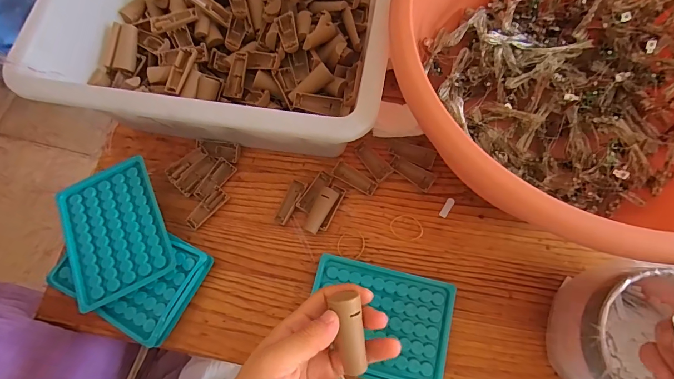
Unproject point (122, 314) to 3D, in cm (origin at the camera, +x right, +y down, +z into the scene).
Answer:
(-20.1, 11.7, 34.3)

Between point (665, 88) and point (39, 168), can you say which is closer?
point (665, 88)

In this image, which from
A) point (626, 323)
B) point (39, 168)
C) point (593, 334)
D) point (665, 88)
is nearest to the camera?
point (593, 334)

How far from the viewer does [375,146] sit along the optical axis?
0.400 meters

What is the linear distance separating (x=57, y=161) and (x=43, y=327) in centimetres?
88.9

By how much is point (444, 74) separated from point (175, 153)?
308mm

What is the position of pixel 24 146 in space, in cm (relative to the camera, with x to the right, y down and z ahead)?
(-85.7, -11.7, 100.5)

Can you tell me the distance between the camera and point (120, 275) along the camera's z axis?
1.134 feet

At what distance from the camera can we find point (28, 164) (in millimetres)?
1006

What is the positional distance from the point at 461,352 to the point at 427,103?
23.5cm

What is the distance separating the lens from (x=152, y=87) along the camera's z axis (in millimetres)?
381

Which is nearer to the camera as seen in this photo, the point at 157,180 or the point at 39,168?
the point at 157,180

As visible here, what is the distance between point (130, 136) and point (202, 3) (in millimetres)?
169

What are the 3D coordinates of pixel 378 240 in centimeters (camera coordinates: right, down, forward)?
(4.3, 5.3, 37.9)

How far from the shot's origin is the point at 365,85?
0.295 metres

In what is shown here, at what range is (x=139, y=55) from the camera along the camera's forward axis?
0.389 metres

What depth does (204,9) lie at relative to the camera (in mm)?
391

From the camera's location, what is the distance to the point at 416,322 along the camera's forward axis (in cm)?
34.3

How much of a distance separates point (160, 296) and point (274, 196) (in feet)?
0.476

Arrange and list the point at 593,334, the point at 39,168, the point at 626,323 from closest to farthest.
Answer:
the point at 593,334
the point at 626,323
the point at 39,168

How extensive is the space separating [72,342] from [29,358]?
1.53 inches

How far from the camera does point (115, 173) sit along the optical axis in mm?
379
